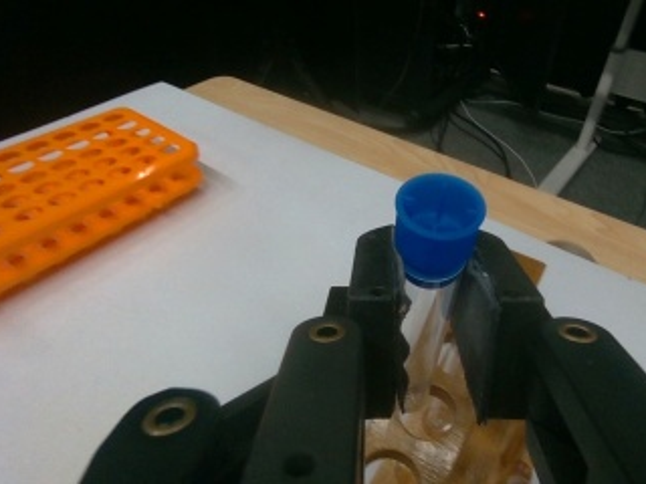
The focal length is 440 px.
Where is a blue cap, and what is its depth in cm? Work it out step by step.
Pixel: (441, 226)
Endpoints: (440, 174), (440, 285)
Apparent span = 285 - 174 = 111 px
Physical span: about 1.9 cm
Distance from the camera = focal length * physical span / apparent span = 440 * 1.9 / 111 = 7.5 cm
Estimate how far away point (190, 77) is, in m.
1.371
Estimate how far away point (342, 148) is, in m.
0.509
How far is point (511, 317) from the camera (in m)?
0.071
